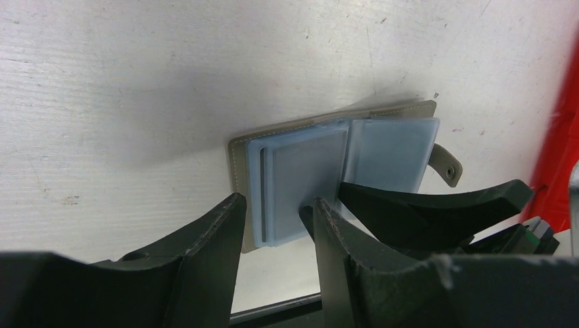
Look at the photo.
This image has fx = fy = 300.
At what distance from the camera does pixel (45, 182) appear? A rough figure will do.
Answer:
149 mm or so.
How far does the camera sit from pixel (177, 275)? A rough figure will do.
Answer:
Estimated at 62 mm.
Camera-to-pixel (258, 152) range? A rough figure will do.
Answer:
The depth is 188 mm.
Distance from pixel (485, 31) to pixel (285, 181)? A rough figure will do.
Answer:
Best guess: 188 mm.
I want the one farther from the camera, pixel (280, 116) or pixel (461, 72).
Answer:
Pixel (461, 72) is the more distant one.
